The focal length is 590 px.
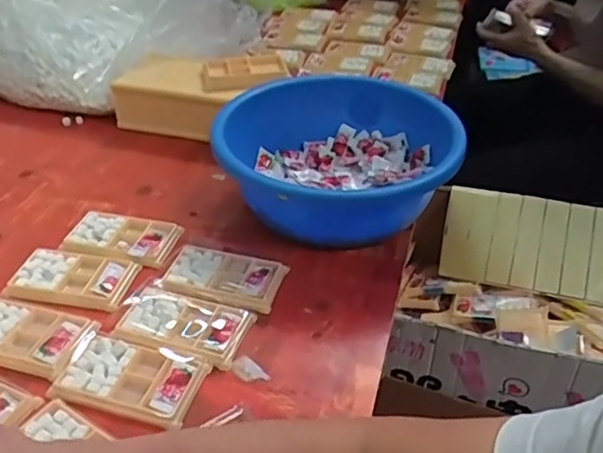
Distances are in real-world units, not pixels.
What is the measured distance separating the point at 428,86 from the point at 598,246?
1.388 feet

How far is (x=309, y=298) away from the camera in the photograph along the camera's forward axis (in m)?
0.682

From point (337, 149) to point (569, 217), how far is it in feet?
1.490

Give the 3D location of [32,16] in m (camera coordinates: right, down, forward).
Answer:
(-0.481, -0.376, 1.063)

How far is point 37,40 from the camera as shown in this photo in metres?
1.023

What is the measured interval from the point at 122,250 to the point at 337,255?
26.9 centimetres

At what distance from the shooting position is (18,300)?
26.12 inches

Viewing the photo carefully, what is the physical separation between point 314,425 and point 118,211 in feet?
1.745

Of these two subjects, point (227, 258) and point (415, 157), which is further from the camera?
point (415, 157)

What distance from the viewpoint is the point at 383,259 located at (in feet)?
2.462

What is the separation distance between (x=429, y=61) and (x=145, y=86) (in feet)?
1.835

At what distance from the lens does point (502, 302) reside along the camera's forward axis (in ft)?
3.324

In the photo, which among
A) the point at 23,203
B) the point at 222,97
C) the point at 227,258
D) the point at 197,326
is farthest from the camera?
the point at 222,97

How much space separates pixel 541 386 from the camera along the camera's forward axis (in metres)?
0.808

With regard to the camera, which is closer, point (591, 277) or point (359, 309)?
point (359, 309)

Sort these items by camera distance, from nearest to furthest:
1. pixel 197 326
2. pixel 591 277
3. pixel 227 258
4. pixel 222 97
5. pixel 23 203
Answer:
pixel 197 326 < pixel 227 258 < pixel 23 203 < pixel 222 97 < pixel 591 277

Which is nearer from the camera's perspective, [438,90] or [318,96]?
[318,96]

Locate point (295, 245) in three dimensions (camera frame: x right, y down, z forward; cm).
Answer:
(-0.7, 2.4, 74.9)

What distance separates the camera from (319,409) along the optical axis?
0.567 m

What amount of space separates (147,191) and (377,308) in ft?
1.245

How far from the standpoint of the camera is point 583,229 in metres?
1.055

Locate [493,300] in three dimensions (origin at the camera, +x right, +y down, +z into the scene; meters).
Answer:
(0.329, 0.126, 1.014)

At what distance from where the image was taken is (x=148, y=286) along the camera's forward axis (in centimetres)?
67.7
